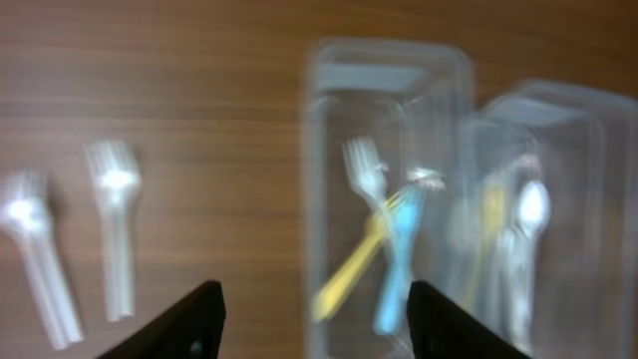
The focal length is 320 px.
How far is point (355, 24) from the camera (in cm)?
35.1
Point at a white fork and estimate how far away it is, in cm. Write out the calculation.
Pixel: (110, 154)
Edge pixels: (110, 140), (132, 314)
Size in pixels = sqrt((132 - 110)^2 + (314 - 140)^2) = 175 px
Real size ≈ 16.5 cm
Depth = focal length * real size / size in pixels = 320 * 16.5 / 175 = 30.2 cm
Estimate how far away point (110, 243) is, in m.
0.30
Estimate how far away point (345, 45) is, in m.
0.35
